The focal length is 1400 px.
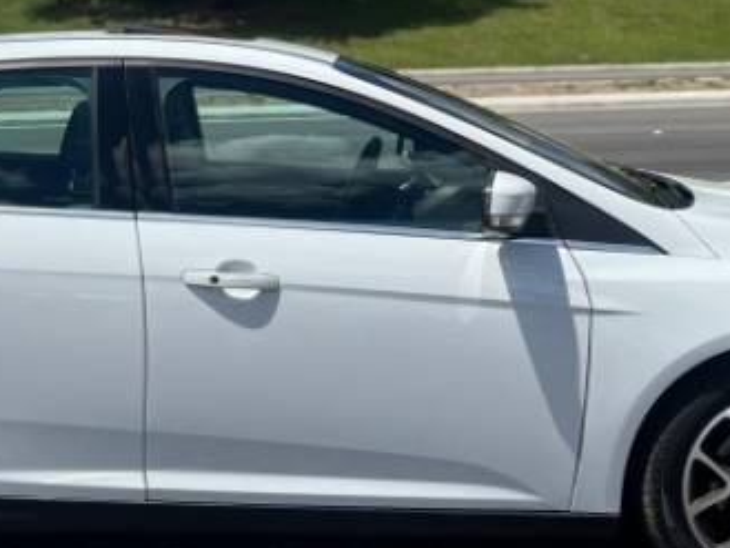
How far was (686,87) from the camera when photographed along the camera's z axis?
70.5 ft

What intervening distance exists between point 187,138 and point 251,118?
19 centimetres

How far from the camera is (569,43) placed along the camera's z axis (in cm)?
3001

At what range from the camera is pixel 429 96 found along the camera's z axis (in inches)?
158

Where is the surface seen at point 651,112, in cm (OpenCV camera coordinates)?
(369, -211, 1843)

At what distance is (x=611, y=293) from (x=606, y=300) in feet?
0.07

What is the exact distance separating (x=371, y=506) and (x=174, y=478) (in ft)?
1.71

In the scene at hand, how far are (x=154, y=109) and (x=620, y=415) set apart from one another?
147 cm

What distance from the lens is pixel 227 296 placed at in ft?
11.9

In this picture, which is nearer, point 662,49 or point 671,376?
point 671,376

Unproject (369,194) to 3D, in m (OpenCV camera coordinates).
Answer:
(0.01, -0.22, 3.80)

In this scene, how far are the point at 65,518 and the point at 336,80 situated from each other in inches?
54.4

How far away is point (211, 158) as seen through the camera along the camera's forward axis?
150 inches

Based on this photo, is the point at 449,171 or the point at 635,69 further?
the point at 635,69

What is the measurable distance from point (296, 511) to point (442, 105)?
1.18m

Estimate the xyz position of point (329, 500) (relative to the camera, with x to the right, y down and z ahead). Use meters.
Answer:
(-0.10, 0.59, 3.73)

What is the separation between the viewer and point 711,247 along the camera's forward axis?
12.5 ft

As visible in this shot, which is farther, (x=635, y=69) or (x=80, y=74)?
(x=635, y=69)

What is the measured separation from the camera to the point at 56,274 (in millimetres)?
3609

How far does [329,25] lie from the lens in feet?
109

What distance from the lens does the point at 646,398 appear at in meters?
3.75
